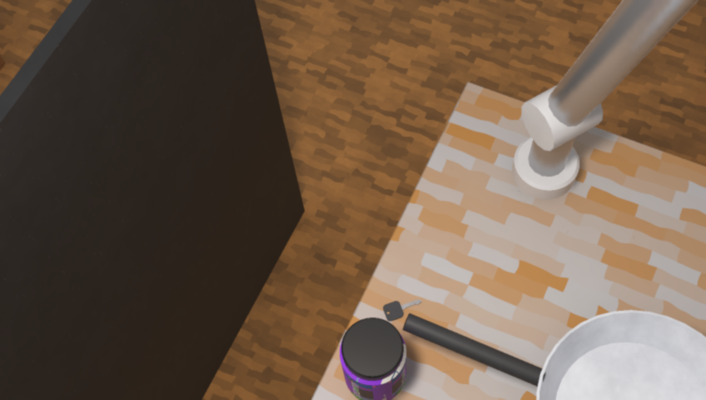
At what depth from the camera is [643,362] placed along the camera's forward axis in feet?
3.390

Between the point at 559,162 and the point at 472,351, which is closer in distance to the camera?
the point at 472,351

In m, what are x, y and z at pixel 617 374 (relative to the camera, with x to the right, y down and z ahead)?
(0.317, 0.209, 1.029)

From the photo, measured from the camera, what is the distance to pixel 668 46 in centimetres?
213.9

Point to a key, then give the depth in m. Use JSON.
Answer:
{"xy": [397, 309], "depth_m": 1.080}

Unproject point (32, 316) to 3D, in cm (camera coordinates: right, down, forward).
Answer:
(-39.8, 14.4, 106.6)

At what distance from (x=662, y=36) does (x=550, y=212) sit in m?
0.395

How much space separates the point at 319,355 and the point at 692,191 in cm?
93.9

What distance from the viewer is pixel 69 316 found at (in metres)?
1.151

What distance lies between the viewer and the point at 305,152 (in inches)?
81.07

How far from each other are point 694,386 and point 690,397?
0.61 inches

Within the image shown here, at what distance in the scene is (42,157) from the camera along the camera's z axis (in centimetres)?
96.1

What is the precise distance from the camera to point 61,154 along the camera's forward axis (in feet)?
3.254

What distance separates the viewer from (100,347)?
127.2 centimetres

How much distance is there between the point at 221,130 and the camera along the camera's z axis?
4.546 ft

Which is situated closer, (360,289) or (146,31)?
(146,31)

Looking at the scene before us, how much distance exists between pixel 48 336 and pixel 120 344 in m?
0.220

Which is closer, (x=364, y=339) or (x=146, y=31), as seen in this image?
(x=364, y=339)
